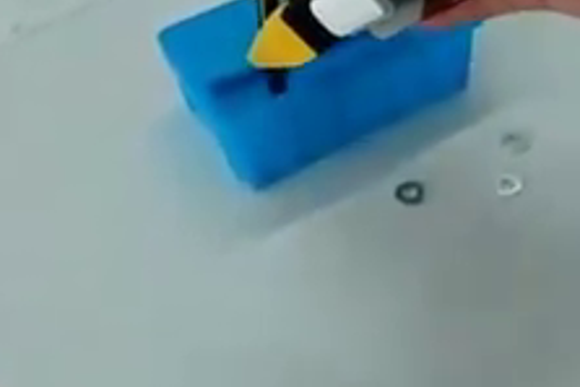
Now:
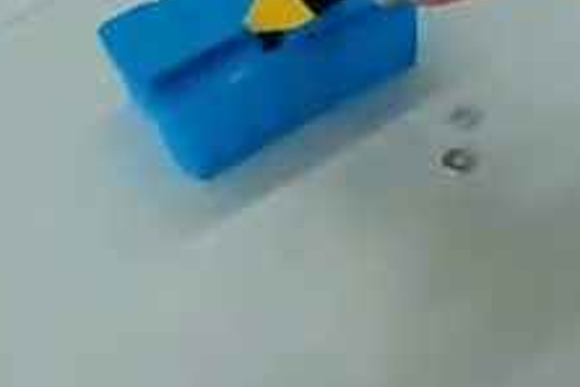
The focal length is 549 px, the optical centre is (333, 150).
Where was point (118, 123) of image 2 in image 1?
[169, 127]
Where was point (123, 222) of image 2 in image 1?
[167, 226]
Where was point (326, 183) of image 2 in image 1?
[371, 200]
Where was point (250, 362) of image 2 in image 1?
[290, 371]
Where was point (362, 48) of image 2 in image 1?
[416, 66]
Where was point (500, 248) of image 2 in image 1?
[538, 272]
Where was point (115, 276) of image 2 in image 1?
[158, 279]
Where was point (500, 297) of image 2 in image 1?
[536, 320]
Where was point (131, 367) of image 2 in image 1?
[170, 370]
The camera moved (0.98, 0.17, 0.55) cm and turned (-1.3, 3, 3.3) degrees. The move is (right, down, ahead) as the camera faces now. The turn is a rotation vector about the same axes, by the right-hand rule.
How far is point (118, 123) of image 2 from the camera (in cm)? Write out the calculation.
Match in image 1: (169, 127)
Lens distortion: too large to triangulate
Depth by eye ≈ 33.3 cm
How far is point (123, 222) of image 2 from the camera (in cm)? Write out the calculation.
Match in image 1: (167, 226)
Lens distortion: too large to triangulate
Depth by eye ≈ 27.4 cm
